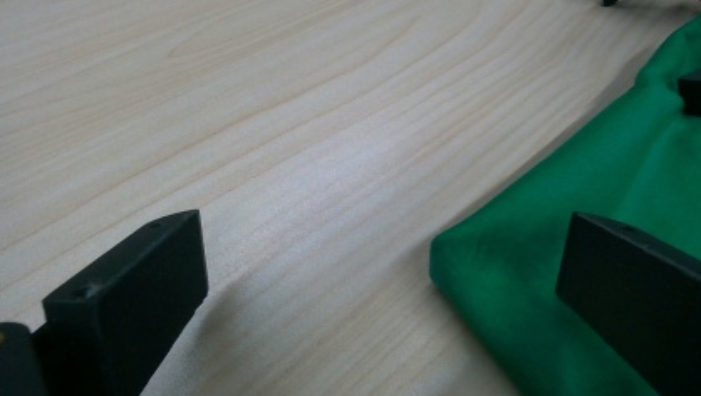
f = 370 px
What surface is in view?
It is a light surface with a wood-grain pattern.
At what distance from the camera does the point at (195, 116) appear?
13.8 cm
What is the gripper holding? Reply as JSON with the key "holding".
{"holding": null}
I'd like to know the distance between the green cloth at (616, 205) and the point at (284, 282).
10.3 cm
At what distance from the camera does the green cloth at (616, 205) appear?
11.0 cm
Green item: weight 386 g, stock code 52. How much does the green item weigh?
386 g
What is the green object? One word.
Cloth
